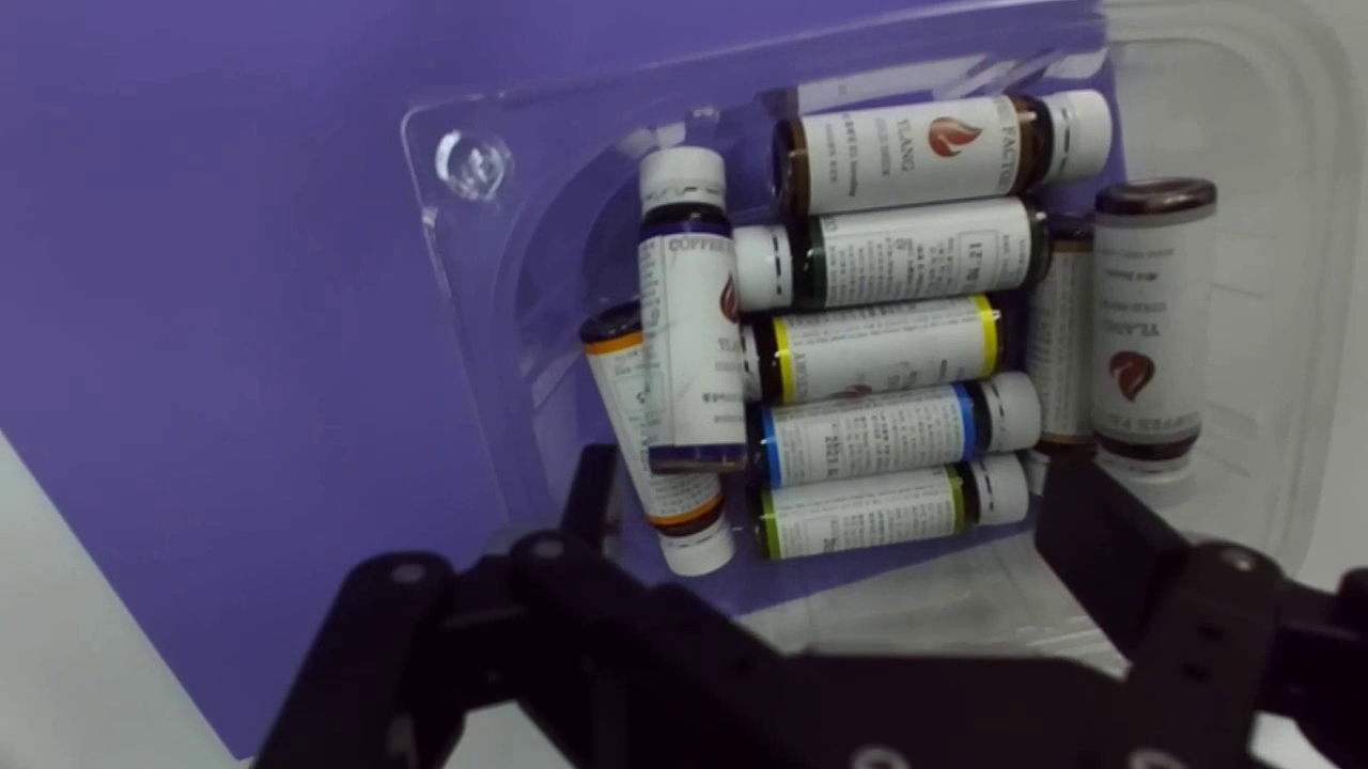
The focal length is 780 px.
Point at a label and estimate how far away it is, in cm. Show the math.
Pixel: (914, 153)
Opposite edges: (809, 165), (1019, 143)
Size in the image = √((1019 − 809)² + (165 − 143)²) = 211 px
True size ≈ 4.9 cm
Distance from the camera = focal length × true size / size in the image = 780 × 4.9 / 211 = 18.1 cm
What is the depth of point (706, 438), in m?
0.182
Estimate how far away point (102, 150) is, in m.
0.203
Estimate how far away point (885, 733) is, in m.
0.074
